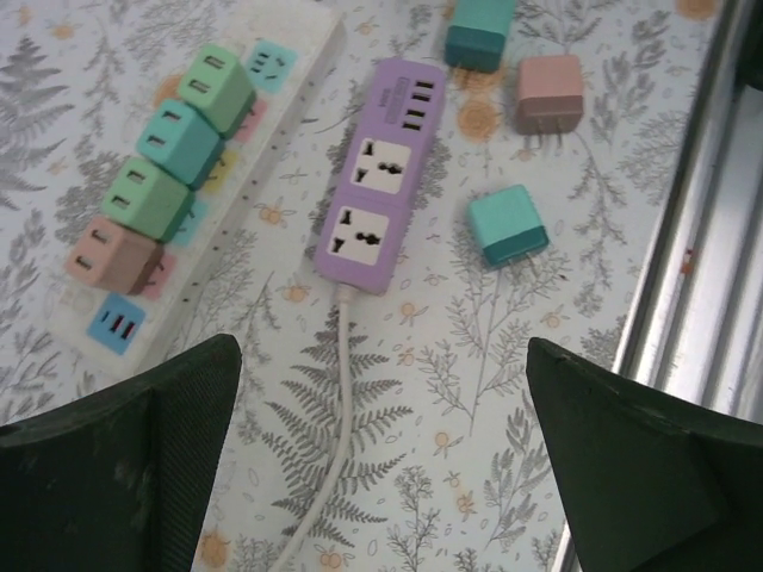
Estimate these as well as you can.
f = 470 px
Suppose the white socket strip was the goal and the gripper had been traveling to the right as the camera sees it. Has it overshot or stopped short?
overshot
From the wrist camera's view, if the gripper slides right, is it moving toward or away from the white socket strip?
away from
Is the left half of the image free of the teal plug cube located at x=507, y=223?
yes
